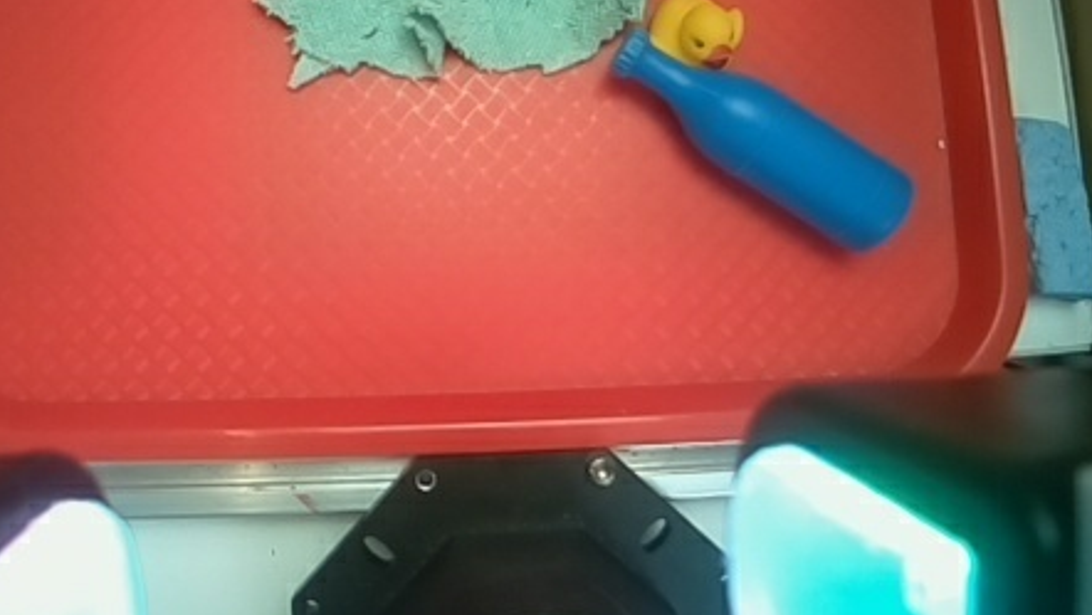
distance from the bottle near (777, 146) to the tray near (186, 332) is roughly 22.1 cm
Measured across, the bottle comes to 3.2 cm.
The physical length of the bottle comes to roughly 11.5 cm.
A gripper closing on the duck needs an opening of about 3.2 cm.
From the lens, the duck is about 29.4 cm away.
